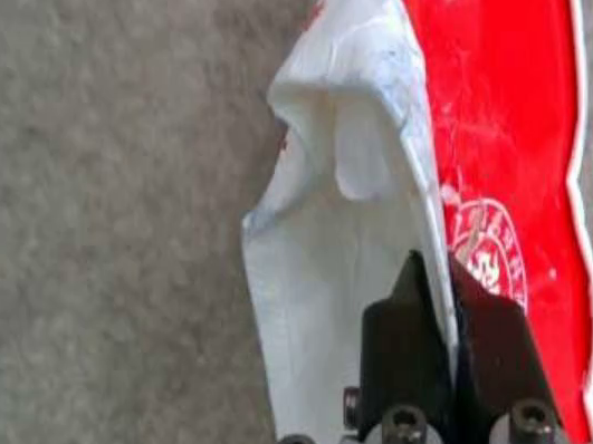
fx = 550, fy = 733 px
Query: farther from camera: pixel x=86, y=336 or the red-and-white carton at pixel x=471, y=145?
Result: The red-and-white carton at pixel x=471, y=145.
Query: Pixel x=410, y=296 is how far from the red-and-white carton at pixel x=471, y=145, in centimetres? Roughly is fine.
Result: 5cm.
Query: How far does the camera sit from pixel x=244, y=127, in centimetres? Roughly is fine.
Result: 12cm.
